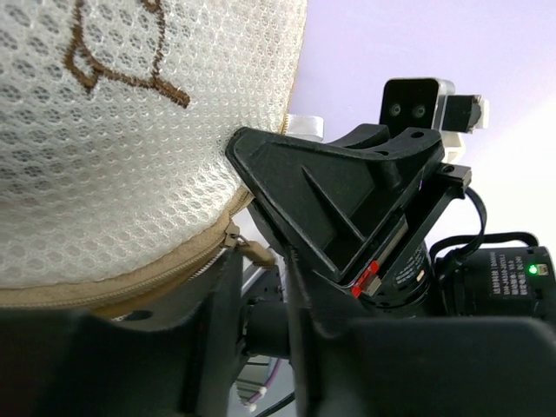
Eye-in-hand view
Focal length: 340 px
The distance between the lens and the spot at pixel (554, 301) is 184 millimetres.
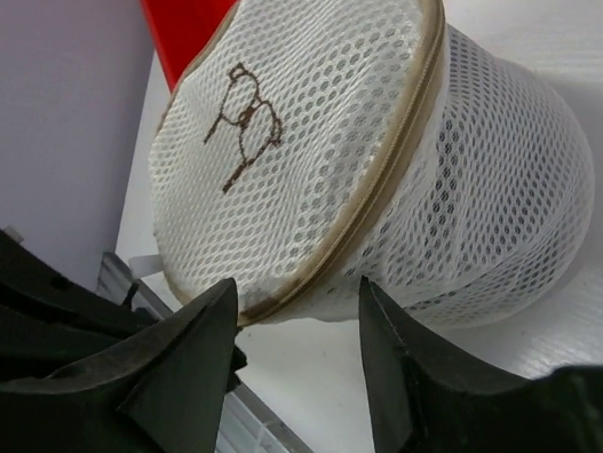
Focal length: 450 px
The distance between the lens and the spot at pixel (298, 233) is 145 millimetres.
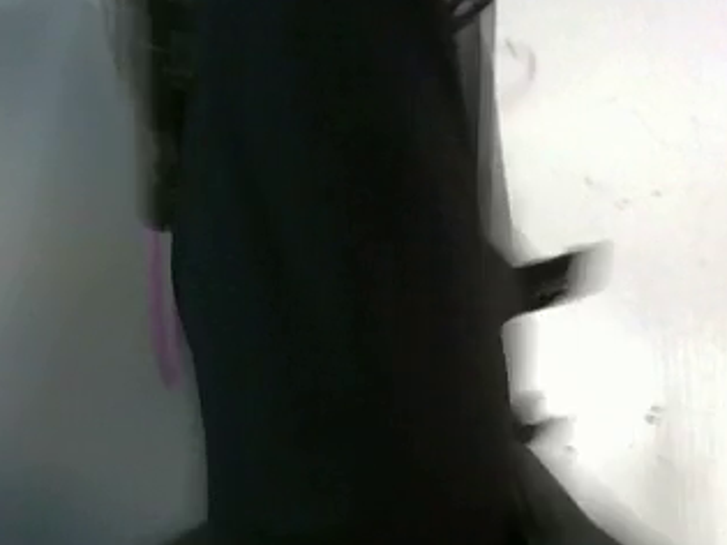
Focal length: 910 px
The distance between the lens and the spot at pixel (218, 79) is 79 millimetres.
